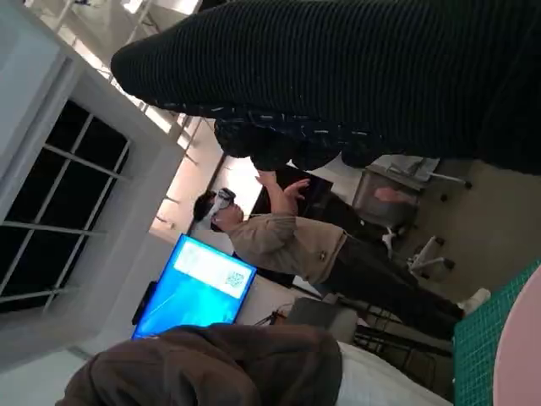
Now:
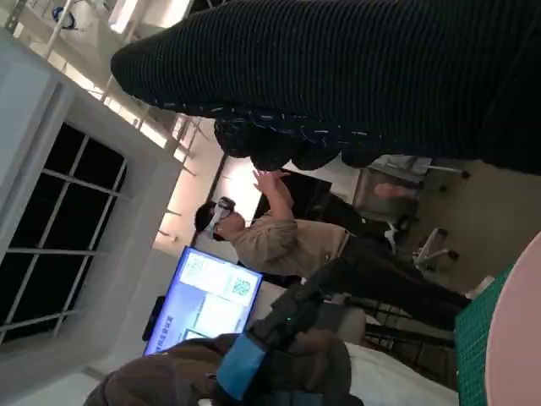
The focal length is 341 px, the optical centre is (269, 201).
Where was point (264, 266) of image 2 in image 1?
[259, 260]
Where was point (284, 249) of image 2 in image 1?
[281, 242]
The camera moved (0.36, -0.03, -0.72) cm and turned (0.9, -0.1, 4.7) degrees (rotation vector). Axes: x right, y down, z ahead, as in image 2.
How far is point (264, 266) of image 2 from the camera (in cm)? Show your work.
In image 1: (259, 260)
Lens distortion: small
Corrected for the turn = (259, 260) rotated by (-0.9, 0.1, -4.7) degrees = (265, 266)
Disparity in x = 265 − 264 = 1 px, too small to triangulate
Depth by eye ≈ 140.8 cm
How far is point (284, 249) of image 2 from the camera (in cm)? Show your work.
In image 1: (281, 242)
Lens distortion: small
Corrected for the turn = (281, 242) rotated by (-0.9, 0.1, -4.7) degrees = (285, 246)
Disparity in y = 246 − 249 = -3 px, too small to triangulate
Depth by eye ≈ 136.1 cm
